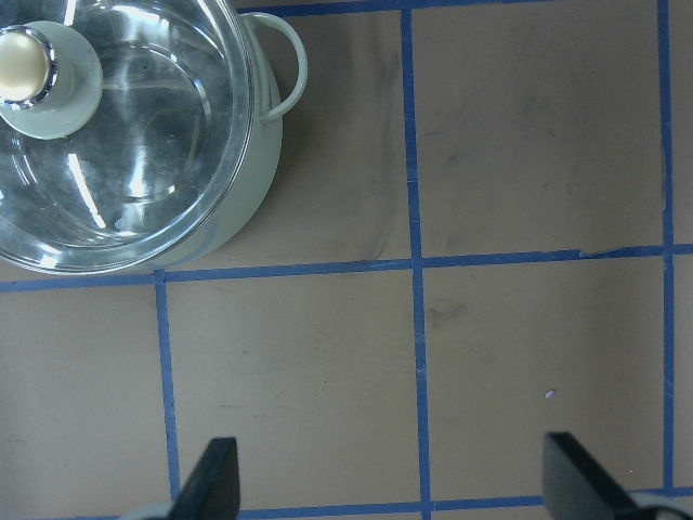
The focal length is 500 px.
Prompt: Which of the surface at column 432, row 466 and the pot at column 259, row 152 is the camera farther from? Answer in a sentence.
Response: That would be the surface at column 432, row 466.

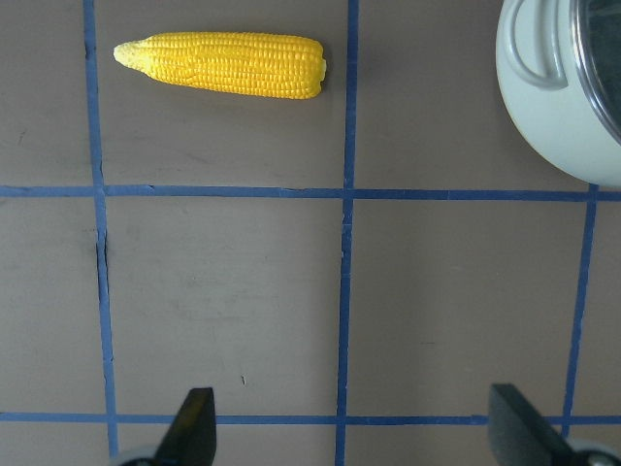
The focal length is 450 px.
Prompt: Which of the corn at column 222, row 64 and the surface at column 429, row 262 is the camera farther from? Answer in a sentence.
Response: That would be the surface at column 429, row 262.

